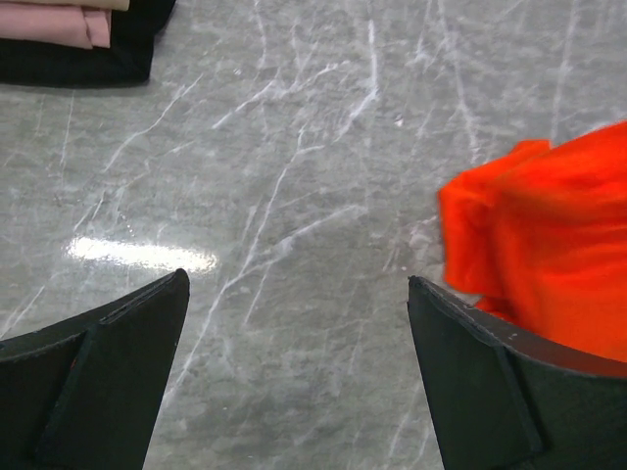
Question: Which is nearer to us in this shot, the spot at (308, 237) or the spot at (174, 378)? Reply in plain English.
Answer: Comparing the spot at (308, 237) and the spot at (174, 378), the smaller distance from the camera belongs to the spot at (174, 378).

Question: What distance is the spot at (321, 419) from the camera at? Reply in plain English.
Answer: Relative to the camera, the spot at (321, 419) sits at a depth of 33.3 centimeters.

Question: From where this photo was taken, how far away is the spot at (69, 157)? Reply in plain English.
Answer: From the lens, the spot at (69, 157) is about 32.4 centimeters away.

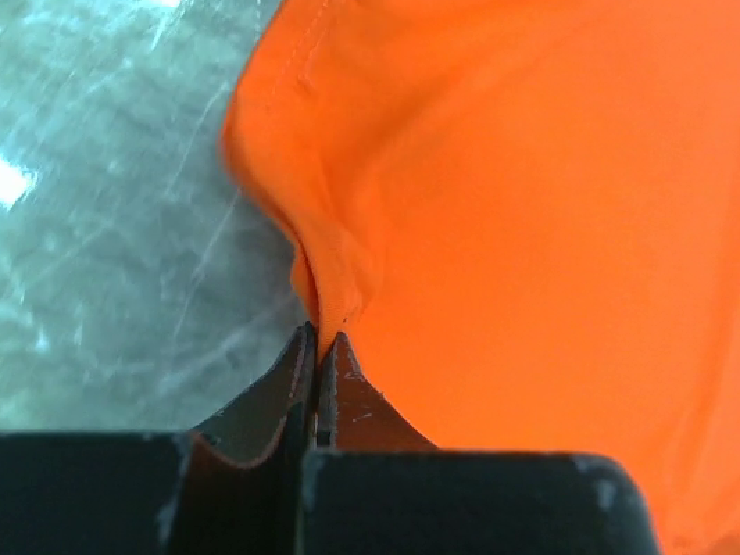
Question: Which is nearer to us in this shot, the spot at (333, 29) or the spot at (32, 107)? Reply in plain English.
Answer: Comparing the spot at (333, 29) and the spot at (32, 107), the smaller distance from the camera belongs to the spot at (32, 107).

Question: What distance is the spot at (381, 496) from the camera at? Reply in plain English.
Answer: Relative to the camera, the spot at (381, 496) sits at a depth of 3.2 centimeters.

Question: From where this photo was taken, how far away is the spot at (113, 258)? Reply in plain English.
Answer: From the lens, the spot at (113, 258) is about 18.7 centimeters away.

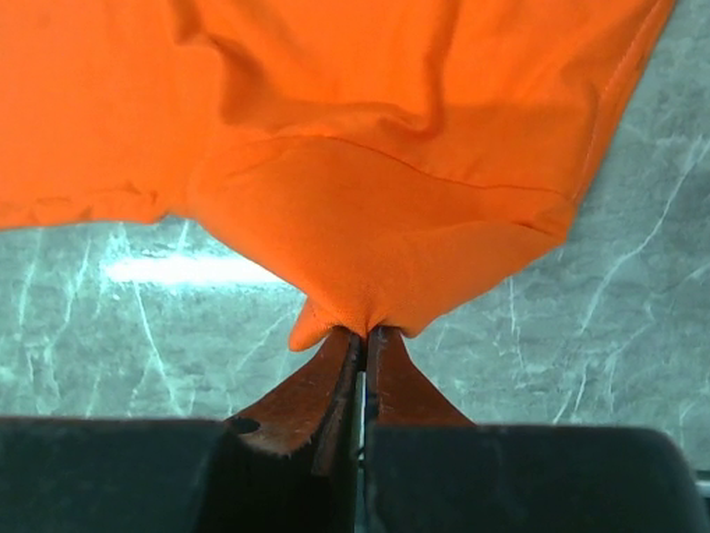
Question: Which is nearer to us in this shot, the spot at (214, 363) or the spot at (229, 152)? Reply in plain English.
Answer: Comparing the spot at (214, 363) and the spot at (229, 152), the smaller distance from the camera belongs to the spot at (229, 152).

Question: What distance is the spot at (518, 204) from the camera at? Reply in plain English.
Answer: Relative to the camera, the spot at (518, 204) sits at a depth of 25.4 centimeters.

Question: From where this photo was taken, how far away is the spot at (481, 151)? Reply in plain English.
Answer: From the lens, the spot at (481, 151) is about 25.7 centimeters away.

